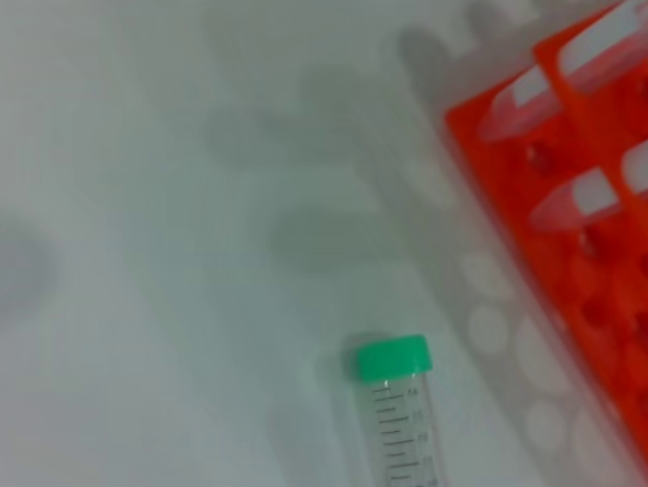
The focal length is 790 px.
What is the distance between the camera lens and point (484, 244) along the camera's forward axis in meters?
0.265

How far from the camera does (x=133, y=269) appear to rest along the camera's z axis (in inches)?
8.11

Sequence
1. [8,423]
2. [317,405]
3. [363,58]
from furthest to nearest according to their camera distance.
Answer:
[363,58], [317,405], [8,423]

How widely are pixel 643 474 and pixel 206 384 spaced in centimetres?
16.0

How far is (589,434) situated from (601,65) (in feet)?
0.402

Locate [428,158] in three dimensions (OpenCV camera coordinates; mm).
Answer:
(35, -28, 264)

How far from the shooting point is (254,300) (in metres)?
0.220

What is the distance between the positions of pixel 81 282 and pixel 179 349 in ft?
0.097

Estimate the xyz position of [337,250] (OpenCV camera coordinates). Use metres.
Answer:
(0.004, 0.002, 0.238)

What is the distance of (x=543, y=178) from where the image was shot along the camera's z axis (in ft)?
0.891

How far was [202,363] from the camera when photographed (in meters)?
0.208

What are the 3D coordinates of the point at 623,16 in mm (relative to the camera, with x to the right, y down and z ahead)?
(79, -60, 209)

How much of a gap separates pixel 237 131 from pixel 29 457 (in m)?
0.104

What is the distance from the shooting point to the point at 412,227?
0.253 metres

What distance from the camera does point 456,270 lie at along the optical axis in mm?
257

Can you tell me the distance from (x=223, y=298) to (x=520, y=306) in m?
0.106

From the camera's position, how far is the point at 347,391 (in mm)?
226

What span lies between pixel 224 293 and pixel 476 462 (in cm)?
9.4

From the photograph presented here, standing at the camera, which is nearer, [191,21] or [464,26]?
[191,21]

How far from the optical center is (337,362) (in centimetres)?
22.7

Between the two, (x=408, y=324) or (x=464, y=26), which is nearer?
(x=408, y=324)

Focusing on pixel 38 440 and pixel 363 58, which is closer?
pixel 38 440

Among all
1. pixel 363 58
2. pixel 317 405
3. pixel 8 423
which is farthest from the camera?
pixel 363 58
